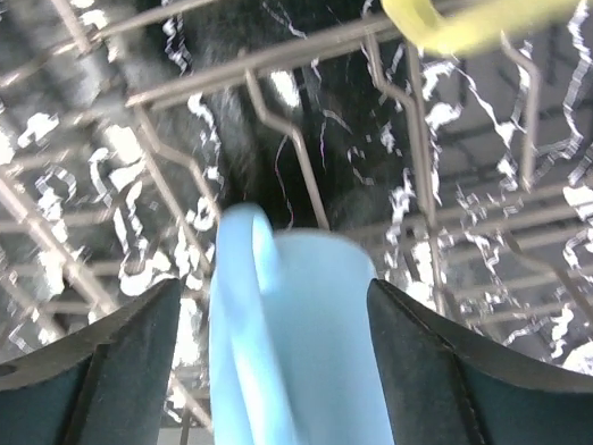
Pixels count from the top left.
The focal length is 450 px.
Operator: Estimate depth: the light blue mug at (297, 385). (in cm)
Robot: Approximately 14.6 cm.
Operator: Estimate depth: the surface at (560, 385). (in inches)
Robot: Depth: 2.5 in.
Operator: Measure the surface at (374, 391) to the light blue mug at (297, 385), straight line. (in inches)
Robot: Estimated: 1.1 in.
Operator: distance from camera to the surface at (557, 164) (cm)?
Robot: Approximately 23.0 cm.
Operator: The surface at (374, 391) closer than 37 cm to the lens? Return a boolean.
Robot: True
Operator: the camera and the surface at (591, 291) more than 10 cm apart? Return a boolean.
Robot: True
